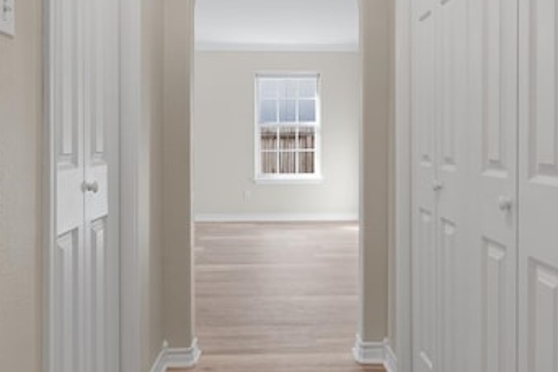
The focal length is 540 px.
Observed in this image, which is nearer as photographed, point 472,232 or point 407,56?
point 472,232

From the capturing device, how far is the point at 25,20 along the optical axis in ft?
4.02

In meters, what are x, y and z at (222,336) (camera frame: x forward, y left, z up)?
(3.12, 0.32, -0.87)

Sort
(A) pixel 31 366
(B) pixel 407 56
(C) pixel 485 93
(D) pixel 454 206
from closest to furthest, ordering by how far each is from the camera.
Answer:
(A) pixel 31 366 → (C) pixel 485 93 → (D) pixel 454 206 → (B) pixel 407 56

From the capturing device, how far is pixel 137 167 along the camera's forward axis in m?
2.05

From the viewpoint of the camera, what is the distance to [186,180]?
2.66m

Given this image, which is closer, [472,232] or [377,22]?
[472,232]

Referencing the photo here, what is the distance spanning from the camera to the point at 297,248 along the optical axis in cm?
602

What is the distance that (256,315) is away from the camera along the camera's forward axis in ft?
11.6

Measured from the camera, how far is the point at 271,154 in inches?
339

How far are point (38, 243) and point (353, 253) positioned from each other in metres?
4.61

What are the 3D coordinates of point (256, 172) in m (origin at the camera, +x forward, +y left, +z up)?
(8.53, 0.34, 0.22)

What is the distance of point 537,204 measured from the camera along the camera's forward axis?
1.23 meters

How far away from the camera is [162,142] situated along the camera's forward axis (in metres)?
2.63

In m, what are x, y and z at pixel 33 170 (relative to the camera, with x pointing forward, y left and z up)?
(1.28, 0.58, 0.04)

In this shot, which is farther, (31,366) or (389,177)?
(389,177)

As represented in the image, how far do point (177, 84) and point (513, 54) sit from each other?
1.69 metres

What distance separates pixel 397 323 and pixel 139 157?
4.49 feet

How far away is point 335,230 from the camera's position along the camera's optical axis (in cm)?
743

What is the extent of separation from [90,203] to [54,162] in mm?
388

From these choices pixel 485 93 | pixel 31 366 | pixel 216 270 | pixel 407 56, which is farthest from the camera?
pixel 216 270

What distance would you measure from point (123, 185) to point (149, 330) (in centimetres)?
73

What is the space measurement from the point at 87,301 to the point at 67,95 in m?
0.65
